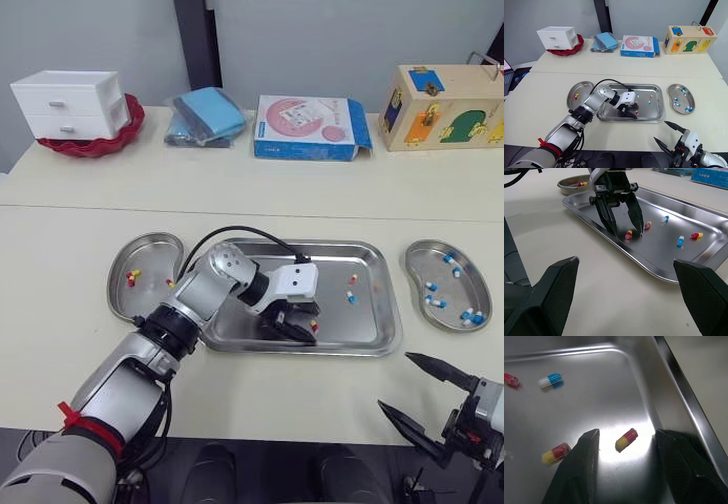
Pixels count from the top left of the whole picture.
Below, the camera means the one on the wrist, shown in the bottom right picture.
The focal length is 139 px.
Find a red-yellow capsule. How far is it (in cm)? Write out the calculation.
Pixel: (626, 438)
Edge pixels: (615, 449), (636, 431)
Apparent size = √((636 − 615)² + (449 − 431)²) = 28 px
Real size ≈ 2.0 cm
Depth = focal length × real size ÷ apparent size = 139 × 2.0 ÷ 28 = 9.9 cm
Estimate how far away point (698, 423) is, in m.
0.084
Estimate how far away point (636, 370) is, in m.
0.134
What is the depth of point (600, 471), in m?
0.097
